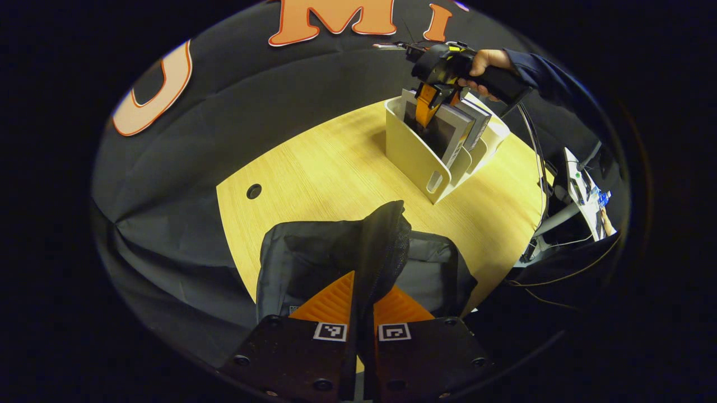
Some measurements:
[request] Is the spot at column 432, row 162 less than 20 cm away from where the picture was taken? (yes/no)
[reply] No
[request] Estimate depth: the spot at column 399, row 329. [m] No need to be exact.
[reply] 0.06 m
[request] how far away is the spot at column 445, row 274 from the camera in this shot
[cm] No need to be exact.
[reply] 32 cm
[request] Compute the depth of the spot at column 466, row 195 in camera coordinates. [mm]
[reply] 448 mm
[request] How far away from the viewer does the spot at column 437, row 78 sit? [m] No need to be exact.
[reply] 0.19 m
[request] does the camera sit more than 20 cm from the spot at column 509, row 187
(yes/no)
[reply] Yes
